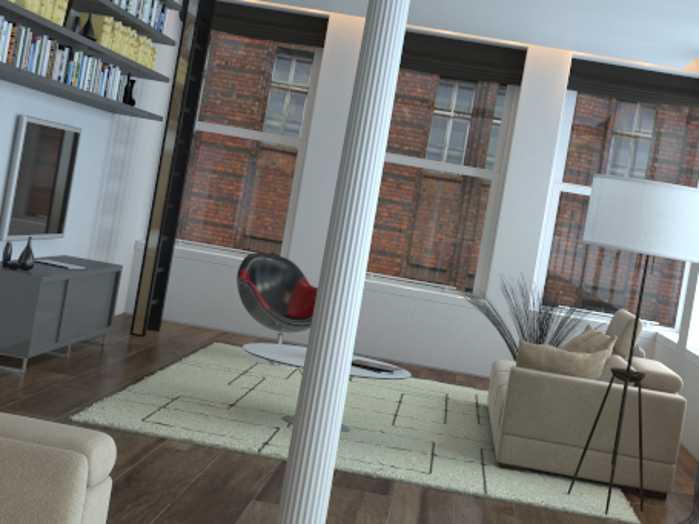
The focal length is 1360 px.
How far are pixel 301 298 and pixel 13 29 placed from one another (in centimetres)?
427

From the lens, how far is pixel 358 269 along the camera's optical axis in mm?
5258

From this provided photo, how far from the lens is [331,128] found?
40.4 ft

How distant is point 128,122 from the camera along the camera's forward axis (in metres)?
11.5

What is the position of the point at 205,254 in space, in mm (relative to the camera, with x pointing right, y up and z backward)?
(-1317, 73, -12453)

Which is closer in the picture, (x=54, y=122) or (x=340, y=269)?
(x=340, y=269)

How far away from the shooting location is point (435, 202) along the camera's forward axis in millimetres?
12603

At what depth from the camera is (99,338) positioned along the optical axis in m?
10.5

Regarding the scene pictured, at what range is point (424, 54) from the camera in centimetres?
1246

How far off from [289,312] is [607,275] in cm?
326

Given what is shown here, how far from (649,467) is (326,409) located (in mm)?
3091

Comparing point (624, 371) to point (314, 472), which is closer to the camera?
point (314, 472)

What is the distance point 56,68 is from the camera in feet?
26.7

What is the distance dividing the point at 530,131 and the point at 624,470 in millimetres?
5032

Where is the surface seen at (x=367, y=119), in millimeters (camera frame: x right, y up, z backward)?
(71, 549, -5213)

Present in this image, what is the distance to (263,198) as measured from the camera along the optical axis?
12.7 meters

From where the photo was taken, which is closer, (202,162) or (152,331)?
(152,331)

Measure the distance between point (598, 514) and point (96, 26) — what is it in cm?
465

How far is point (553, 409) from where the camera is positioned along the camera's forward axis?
7753mm

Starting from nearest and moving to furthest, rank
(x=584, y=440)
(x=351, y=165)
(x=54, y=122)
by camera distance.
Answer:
(x=351, y=165)
(x=584, y=440)
(x=54, y=122)

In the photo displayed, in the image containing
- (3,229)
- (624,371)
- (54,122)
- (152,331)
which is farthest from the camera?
(152,331)

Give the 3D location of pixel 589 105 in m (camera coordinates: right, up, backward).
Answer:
(2.21, 1.45, -12.49)

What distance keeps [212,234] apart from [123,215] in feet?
3.70
